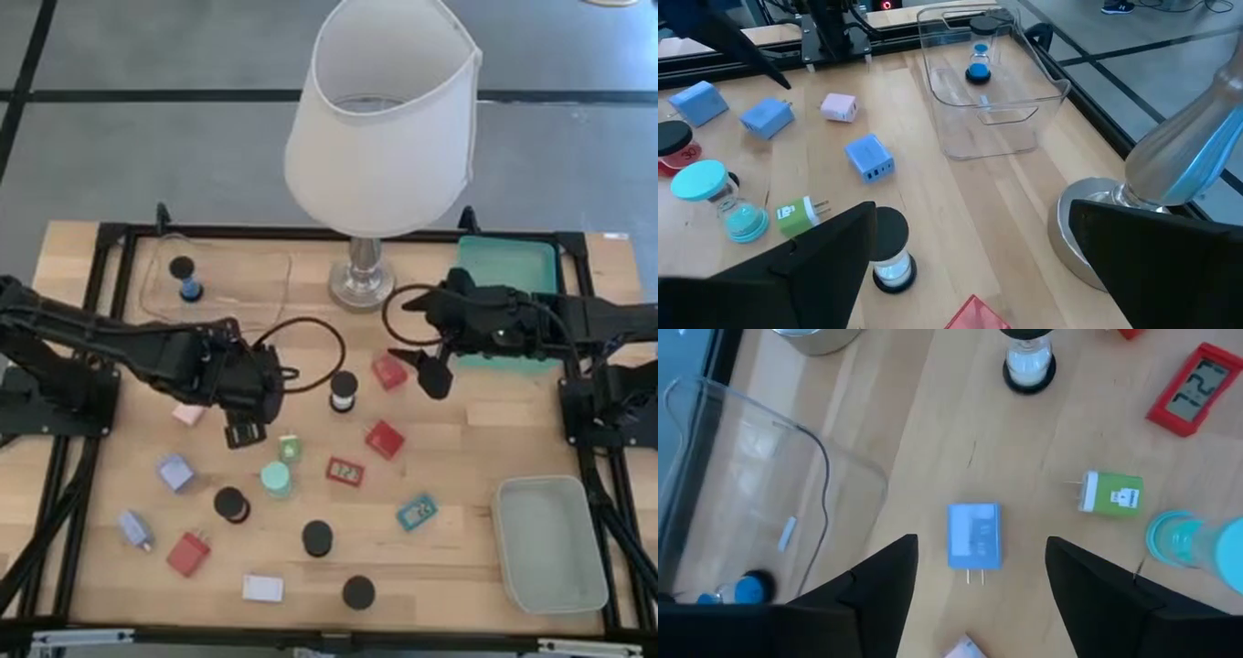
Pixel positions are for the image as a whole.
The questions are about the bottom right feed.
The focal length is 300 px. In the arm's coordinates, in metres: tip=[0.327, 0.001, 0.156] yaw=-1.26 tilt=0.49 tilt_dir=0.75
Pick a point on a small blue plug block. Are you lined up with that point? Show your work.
Small blue plug block: at (976, 534)
Where the gripper would land: (1005, 533)
Gap right in the picture ≈ -0.023 m
Gap up in the picture ≈ -0.001 m
Picture right, in the arm's axes = (cos(yaw), sin(yaw)) = (cos(-1.26), sin(-1.26)) = (0.306, -0.952)
Picture up, in the arm's axes = (-sin(yaw), cos(yaw)) = (0.952, 0.306)
Move = gap right × picture right + gap up × picture up = -0.023 × (0.306, -0.952) + (-0.001) × (0.952, 0.306) = (-0.008, 0.022) m
Target = tip + move = (0.327, 0.001) + (-0.008, 0.022) = (0.319, 0.023) m
Distance to move = √((-0.008)² + 0.022²) = 0.023 m
Lined up (within 0.02 m)? 0.023 ≥ 0.02, so no
